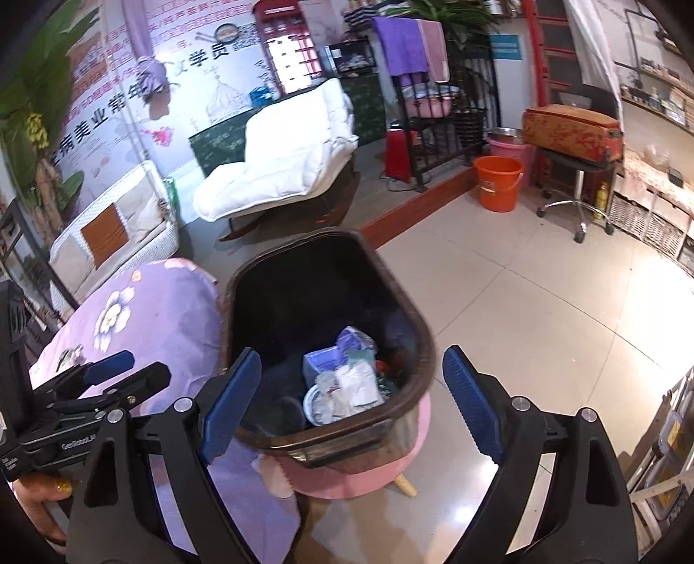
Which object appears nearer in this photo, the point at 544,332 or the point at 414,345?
the point at 414,345

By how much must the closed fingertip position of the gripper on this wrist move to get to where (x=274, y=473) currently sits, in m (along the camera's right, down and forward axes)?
(-0.069, 0.133, 0.054)

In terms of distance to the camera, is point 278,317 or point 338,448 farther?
point 278,317

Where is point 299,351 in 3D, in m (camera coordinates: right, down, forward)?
(-0.103, 0.140, 0.508)

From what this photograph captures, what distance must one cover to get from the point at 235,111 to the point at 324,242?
2.520 meters

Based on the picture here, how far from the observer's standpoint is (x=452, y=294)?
100.0 cm

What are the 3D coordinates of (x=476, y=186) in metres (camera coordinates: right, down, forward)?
(0.836, -0.630, 1.578)

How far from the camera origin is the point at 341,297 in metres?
0.462

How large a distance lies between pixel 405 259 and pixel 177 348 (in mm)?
1092

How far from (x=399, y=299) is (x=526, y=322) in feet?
2.641

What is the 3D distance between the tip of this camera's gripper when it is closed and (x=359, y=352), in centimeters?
34.8

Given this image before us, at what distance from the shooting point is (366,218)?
131.5cm

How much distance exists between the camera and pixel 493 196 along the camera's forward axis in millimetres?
1271

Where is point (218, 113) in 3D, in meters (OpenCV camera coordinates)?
(-1.274, -1.596, 1.950)

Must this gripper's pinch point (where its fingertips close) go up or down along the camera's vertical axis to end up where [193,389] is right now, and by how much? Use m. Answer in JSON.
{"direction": "down", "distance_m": 0.063}

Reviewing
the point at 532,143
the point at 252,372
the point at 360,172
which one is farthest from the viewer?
the point at 360,172

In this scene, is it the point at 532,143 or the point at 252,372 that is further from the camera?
the point at 532,143

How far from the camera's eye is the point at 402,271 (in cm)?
116.9

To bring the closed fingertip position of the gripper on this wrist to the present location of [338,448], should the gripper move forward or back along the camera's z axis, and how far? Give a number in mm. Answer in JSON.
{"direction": "forward", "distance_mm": 41}

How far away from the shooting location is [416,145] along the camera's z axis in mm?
1345

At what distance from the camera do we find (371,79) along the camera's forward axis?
2.140m

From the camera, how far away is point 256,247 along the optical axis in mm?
1362

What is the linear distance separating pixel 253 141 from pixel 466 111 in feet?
4.806

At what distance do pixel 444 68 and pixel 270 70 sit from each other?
1860 millimetres

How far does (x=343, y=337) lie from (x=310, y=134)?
1.469 m

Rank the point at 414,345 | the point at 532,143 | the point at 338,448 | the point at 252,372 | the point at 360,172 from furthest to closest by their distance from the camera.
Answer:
the point at 360,172 > the point at 532,143 > the point at 414,345 > the point at 338,448 > the point at 252,372

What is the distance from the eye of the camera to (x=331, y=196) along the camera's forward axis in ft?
4.348
